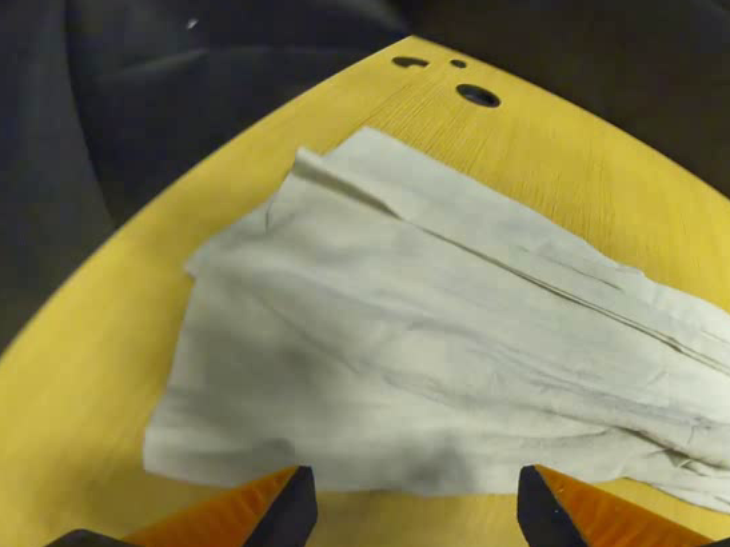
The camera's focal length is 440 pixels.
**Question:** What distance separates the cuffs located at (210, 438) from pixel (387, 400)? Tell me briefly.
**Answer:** I get 8.3 centimetres.

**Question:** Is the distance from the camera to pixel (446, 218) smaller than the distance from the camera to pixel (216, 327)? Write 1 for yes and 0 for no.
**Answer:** 0

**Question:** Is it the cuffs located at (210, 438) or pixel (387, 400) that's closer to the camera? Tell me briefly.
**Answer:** The closer one is the cuffs located at (210, 438).

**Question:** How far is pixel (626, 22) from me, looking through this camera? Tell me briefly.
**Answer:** Estimated at 32.9 centimetres.

